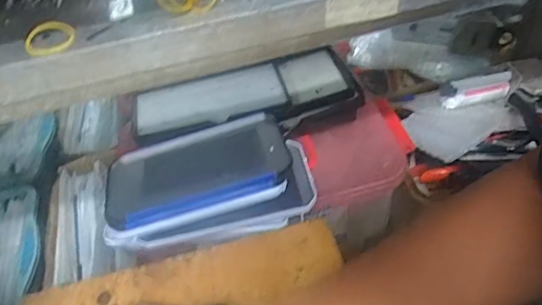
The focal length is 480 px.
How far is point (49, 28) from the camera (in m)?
0.287
